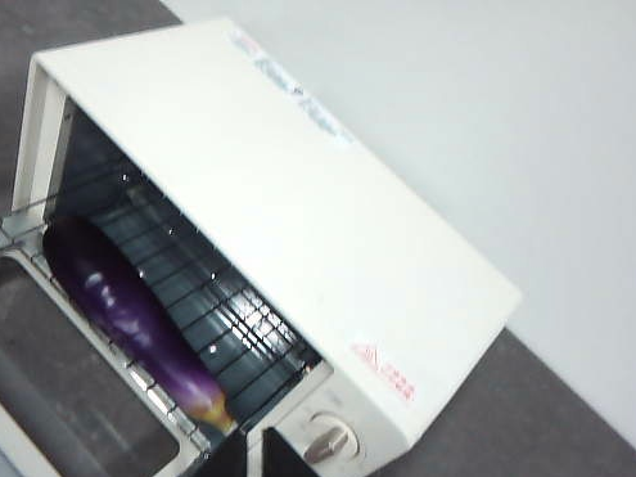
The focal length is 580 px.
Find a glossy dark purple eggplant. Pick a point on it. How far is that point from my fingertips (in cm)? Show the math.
Where the fingertips would meet: pixel (256, 446), depth: about 12.3 cm
Glossy dark purple eggplant: pixel (89, 264), depth: about 45.4 cm
Ahead = object depth - fingertip depth = 45.4 - 12.3 = 33.1 cm
Right of the fingertips: about -12.8 cm
Down from the fingertips: about -6.3 cm
Straight-line distance = sqrt(ahead^2 + right^2 + down^2) = sqrt(33.1^2 + (-12.8)^2 + (-6.3)^2) = 36.0 cm
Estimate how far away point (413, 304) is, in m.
0.404
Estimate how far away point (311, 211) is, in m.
0.416
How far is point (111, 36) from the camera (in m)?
0.779
